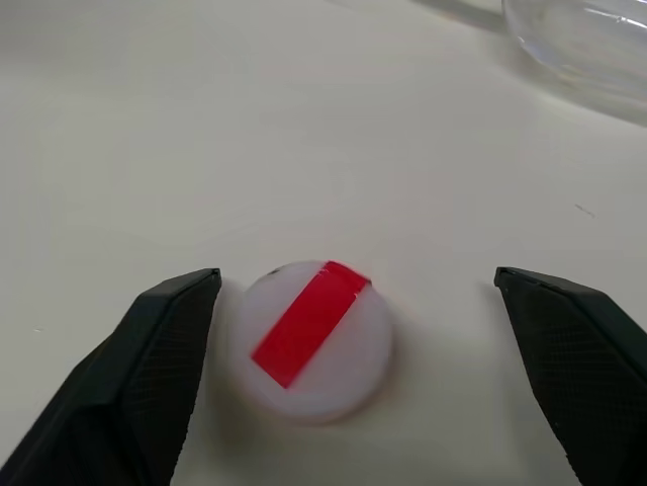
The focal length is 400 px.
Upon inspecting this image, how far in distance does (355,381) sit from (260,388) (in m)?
0.020

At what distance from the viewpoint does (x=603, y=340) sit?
6.4 cm

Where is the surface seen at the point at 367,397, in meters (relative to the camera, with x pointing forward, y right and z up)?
(0.085, 0.011, -0.033)

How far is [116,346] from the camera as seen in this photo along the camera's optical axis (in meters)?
0.062

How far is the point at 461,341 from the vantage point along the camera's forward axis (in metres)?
0.099

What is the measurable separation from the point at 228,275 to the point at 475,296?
66mm

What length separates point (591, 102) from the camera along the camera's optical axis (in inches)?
6.13

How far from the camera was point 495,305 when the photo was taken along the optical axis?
0.105 m

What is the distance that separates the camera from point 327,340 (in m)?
0.084

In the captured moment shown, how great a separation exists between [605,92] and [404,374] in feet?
0.473

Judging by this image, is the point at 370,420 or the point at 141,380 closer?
the point at 141,380

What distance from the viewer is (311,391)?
0.081 m

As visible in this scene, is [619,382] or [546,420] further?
[546,420]

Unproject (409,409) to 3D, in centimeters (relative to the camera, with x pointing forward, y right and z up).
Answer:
(9.0, 2.1, -3.8)

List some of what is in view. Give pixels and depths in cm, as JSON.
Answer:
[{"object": "white cap", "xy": [315, 342], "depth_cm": 8.3}]

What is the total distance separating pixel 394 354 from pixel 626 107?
0.142m

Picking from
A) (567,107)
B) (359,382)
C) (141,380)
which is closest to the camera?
(141,380)

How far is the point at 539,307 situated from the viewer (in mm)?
82
